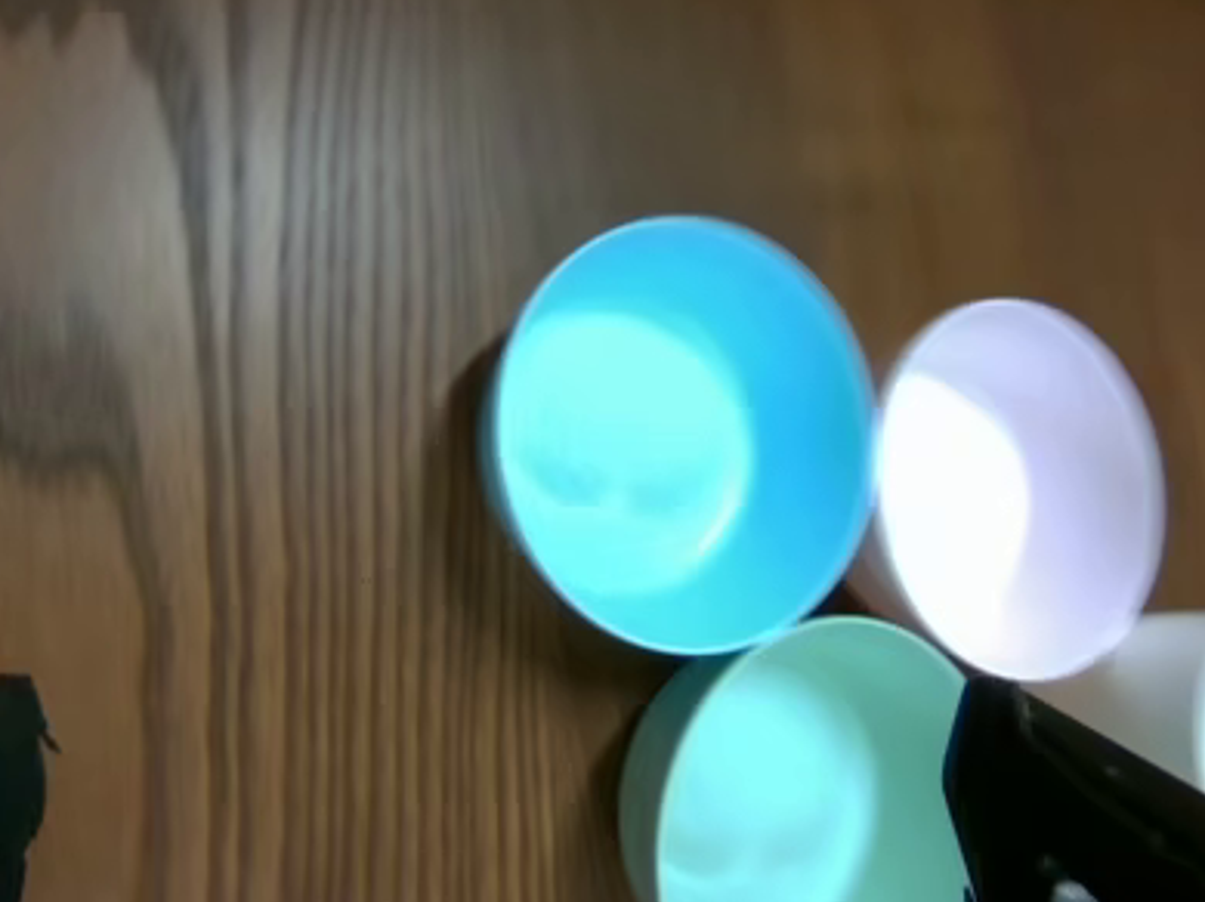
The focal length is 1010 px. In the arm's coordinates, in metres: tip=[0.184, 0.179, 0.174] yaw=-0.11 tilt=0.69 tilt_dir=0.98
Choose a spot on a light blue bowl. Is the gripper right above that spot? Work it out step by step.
Light blue bowl: at (681, 384)
Going straight down, the gripper lands at: (248, 589)
Offset right in the picture ≈ 0.133 m
Offset up in the picture ≈ 0.062 m
Picture right, in the arm's axes = (cos(yaw), sin(yaw)) = (cos(-0.11), sin(-0.11)) = (0.994, -0.110)
Picture up, in the arm's axes = (-sin(yaw), cos(yaw)) = (0.110, 0.994)
Move = offset right × picture right + offset up × picture up = 0.133 × (0.994, -0.110) + 0.062 × (0.110, 0.994) = (0.139, 0.047) m
Goal = tip + move = (0.184, 0.179) + (0.139, 0.047) = (0.323, 0.226) m
Distance to move = √(0.139² + 0.047²) = 0.147 m
Lined up (within 0.02 m)? 0.147 ≥ 0.02, so no
